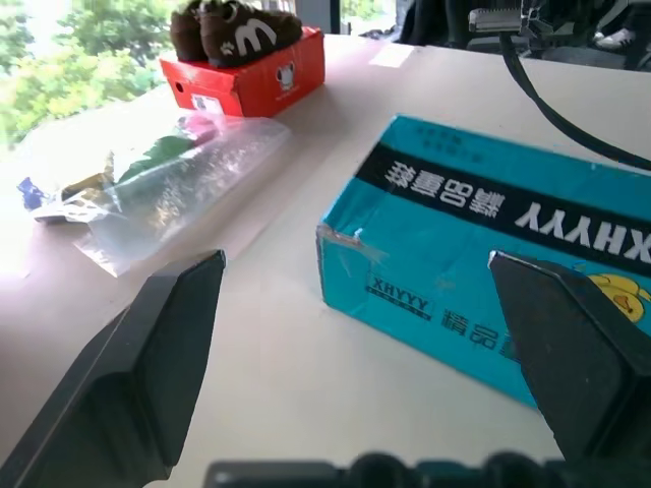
Prompt: Depth reading at pixel x=391, y=186?
Response: Somewhere near 27.4 centimeters.

Prompt: Tell me how far into the scene pixel x=387, y=150 sits, measured from the camera.
Response: It's about 29.4 centimeters away.

Prompt: Where along the depth axis is pixel x=488, y=354, counting from the camera?
Response: 24.6 centimeters or so.

Prompt: is pixel x=136, y=183 nearer to camera compared to pixel x=547, y=273
Response: no

Prompt: Using depth, how far is pixel x=391, y=186 from pixel x=387, y=150?
Response: About 3.5 centimeters, straight-line.

Prompt: From this vantage point, how far off is pixel x=102, y=249?
Response: Somewhere near 36.5 centimeters.

